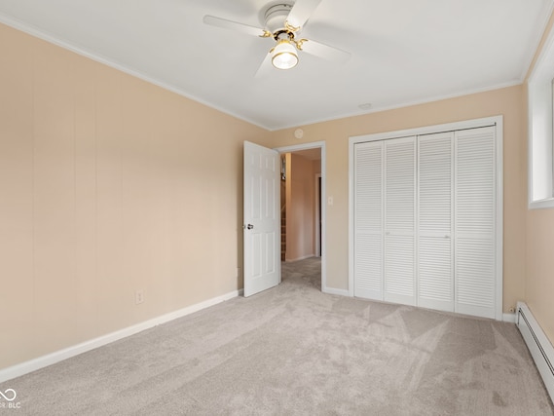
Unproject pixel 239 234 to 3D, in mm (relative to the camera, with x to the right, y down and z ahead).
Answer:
(-502, 353, 3958)

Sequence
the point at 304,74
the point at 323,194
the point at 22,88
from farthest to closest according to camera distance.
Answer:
the point at 323,194 → the point at 304,74 → the point at 22,88

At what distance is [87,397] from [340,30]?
113 inches

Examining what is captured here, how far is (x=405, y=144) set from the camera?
11.2ft

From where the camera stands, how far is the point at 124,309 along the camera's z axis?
8.77ft

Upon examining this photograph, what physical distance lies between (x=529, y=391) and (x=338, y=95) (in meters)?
2.92

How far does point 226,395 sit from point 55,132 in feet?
7.21

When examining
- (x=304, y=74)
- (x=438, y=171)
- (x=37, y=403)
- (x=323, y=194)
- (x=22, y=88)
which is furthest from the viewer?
(x=323, y=194)

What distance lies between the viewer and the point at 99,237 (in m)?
2.50

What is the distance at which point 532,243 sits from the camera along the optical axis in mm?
2493

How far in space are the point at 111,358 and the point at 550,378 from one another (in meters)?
2.94

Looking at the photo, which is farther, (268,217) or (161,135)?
(268,217)

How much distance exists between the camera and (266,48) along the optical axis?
231 centimetres

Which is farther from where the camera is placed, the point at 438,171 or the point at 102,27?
the point at 438,171

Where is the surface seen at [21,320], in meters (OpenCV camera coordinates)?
(-1.74, 0.76, 2.07)

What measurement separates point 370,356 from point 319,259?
4.58 meters

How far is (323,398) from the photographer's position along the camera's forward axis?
173cm

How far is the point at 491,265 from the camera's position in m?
2.93

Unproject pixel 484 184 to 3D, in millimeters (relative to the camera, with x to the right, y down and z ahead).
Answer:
(2148, -241, 2967)

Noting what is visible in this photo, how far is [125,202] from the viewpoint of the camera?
105 inches

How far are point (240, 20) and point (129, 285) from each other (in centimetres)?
236

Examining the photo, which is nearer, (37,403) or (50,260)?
(37,403)

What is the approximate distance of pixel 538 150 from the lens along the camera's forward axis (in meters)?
2.42
